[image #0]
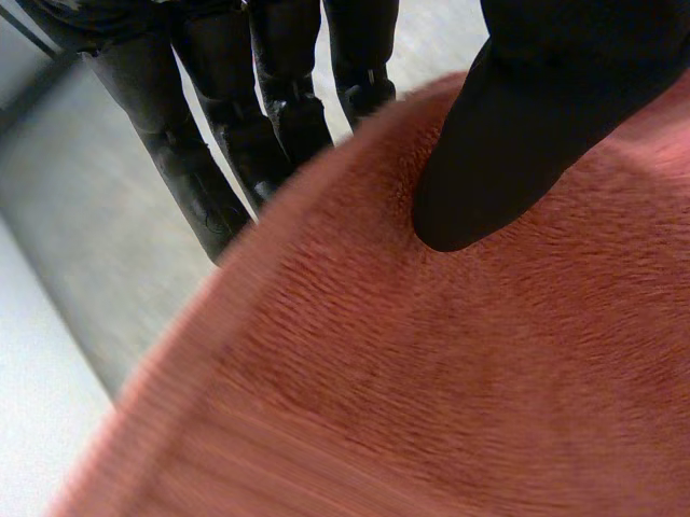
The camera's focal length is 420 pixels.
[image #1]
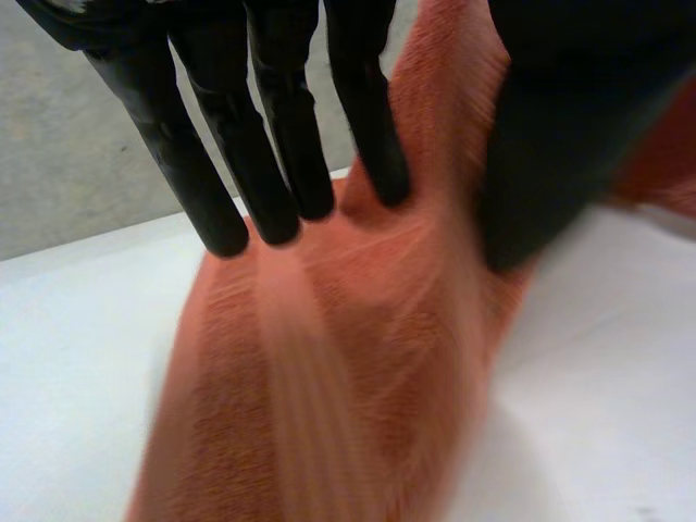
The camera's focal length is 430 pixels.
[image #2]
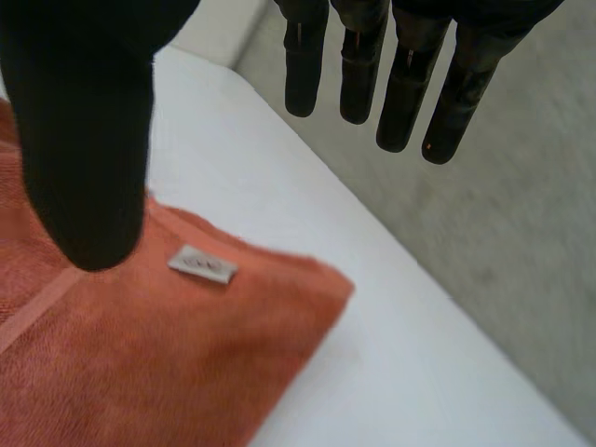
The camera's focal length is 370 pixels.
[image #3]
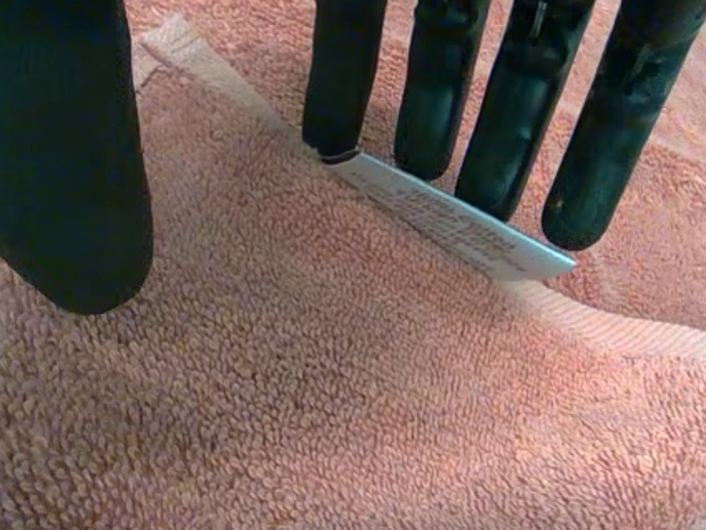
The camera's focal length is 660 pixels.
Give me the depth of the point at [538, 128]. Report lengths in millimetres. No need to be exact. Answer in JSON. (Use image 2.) {"value_mm": 561}
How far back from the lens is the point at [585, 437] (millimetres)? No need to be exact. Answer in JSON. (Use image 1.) {"value_mm": 199}
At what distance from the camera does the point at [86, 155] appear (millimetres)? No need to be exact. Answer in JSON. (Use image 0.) {"value_mm": 972}
